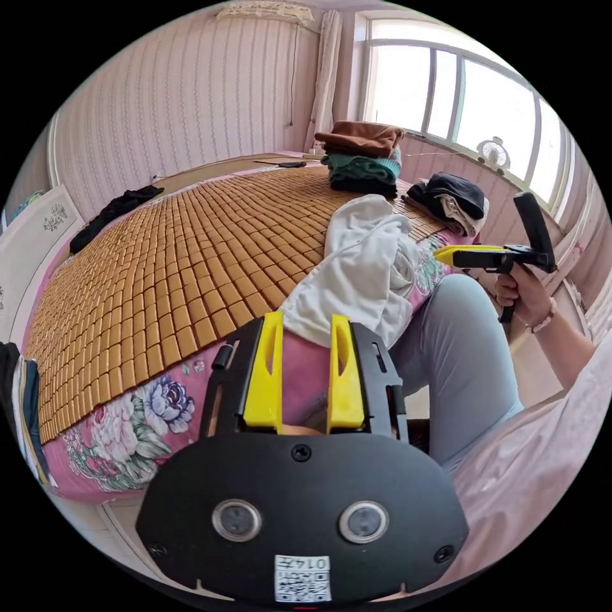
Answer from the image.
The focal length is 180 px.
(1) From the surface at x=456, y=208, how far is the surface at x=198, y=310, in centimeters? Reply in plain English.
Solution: Around 89.6 centimetres.
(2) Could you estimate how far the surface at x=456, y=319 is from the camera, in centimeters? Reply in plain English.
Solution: About 35.7 centimetres from the camera.
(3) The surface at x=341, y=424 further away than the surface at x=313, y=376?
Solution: nope
